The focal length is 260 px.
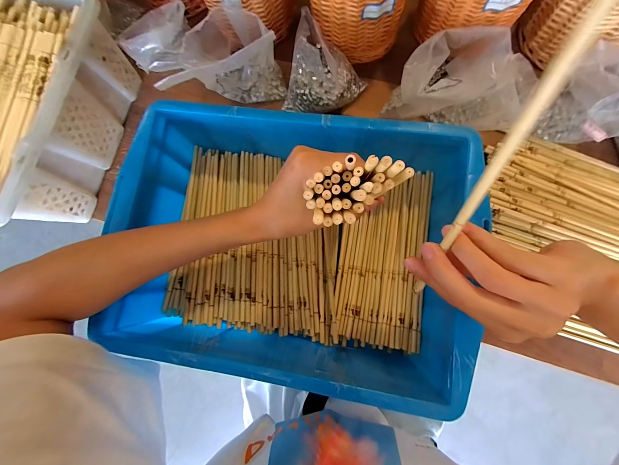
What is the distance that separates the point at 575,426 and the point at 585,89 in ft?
4.50

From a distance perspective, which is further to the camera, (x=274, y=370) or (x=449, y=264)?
(x=274, y=370)

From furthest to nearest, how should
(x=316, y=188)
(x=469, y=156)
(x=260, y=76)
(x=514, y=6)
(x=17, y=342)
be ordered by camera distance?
(x=260, y=76) → (x=514, y=6) → (x=469, y=156) → (x=17, y=342) → (x=316, y=188)

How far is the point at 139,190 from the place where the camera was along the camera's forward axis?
31.8 centimetres

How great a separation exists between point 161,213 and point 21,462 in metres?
0.26

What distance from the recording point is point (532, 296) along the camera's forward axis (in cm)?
17.2

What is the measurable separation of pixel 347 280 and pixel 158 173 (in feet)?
0.98

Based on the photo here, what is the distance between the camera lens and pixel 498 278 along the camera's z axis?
17.4cm

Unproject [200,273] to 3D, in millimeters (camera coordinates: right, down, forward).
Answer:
(-154, 58, 367)

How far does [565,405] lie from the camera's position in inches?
42.39

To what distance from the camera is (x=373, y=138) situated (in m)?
0.31

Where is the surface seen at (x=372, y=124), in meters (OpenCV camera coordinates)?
(0.072, -0.123, 0.297)

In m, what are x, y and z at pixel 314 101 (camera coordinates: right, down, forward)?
(0.007, -0.207, 0.413)

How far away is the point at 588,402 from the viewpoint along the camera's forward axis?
41.12 inches

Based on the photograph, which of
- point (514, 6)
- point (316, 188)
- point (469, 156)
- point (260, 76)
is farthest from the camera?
point (260, 76)

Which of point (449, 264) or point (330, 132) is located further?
point (330, 132)

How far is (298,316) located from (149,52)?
0.52m

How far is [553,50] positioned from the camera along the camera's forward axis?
0.40m

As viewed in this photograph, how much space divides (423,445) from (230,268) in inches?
13.30

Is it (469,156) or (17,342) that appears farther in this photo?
(469,156)

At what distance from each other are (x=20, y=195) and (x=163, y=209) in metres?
0.19

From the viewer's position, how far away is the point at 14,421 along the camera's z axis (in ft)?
0.61

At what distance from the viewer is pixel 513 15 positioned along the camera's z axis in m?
0.37
